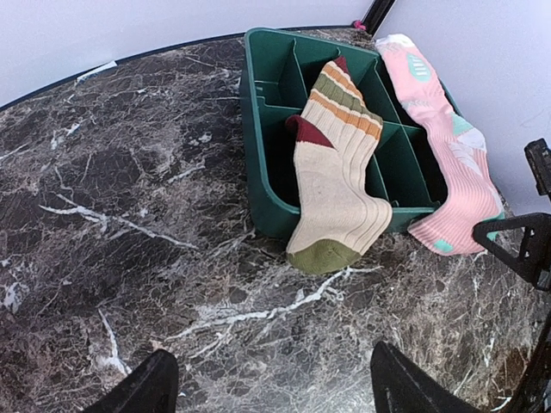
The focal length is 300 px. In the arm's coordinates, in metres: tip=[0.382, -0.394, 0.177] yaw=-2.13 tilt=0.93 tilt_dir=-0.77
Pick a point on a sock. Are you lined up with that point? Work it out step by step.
Sock: at (458, 144)
Going straight down, the gripper lands at: (222, 354)
Gap right in the image ≈ 0.258 m
Gap up in the image ≈ 0.211 m
Image right, in the arm's axes = (cos(yaw), sin(yaw)) = (cos(-2.13), sin(-2.13)) = (-0.531, -0.848)
Image up, in the arm's axes = (-sin(yaw), cos(yaw)) = (0.848, -0.531)
Move = gap right × image right + gap up × image up = 0.258 × (-0.531, -0.848) + 0.211 × (0.848, -0.531) = (0.042, -0.331) m
Goal = tip + move = (0.382, -0.394) + (0.042, -0.331) = (0.424, -0.725) m
Distance to move = √(0.042² + (-0.331)²) = 0.334 m
Lined up (within 0.02 m)? 0.334 ≥ 0.02, so no
